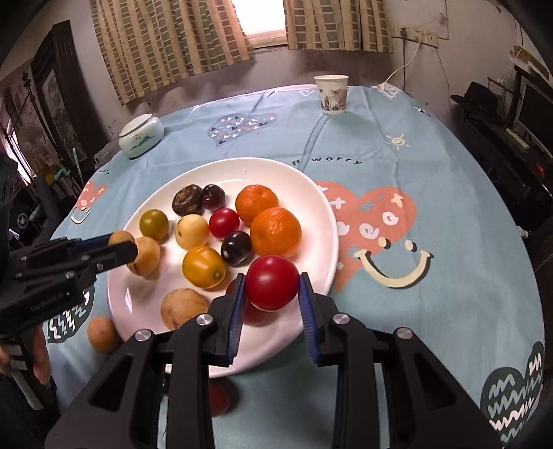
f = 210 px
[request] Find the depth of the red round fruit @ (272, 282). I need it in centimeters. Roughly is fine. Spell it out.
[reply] eleven centimetres
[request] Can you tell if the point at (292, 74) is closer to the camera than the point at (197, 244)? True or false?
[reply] false
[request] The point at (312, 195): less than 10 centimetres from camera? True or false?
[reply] false
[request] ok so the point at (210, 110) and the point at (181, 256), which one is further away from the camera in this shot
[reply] the point at (210, 110)
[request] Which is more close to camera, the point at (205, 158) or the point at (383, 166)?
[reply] the point at (383, 166)
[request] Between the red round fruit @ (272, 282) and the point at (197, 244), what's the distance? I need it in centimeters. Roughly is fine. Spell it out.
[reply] twelve centimetres
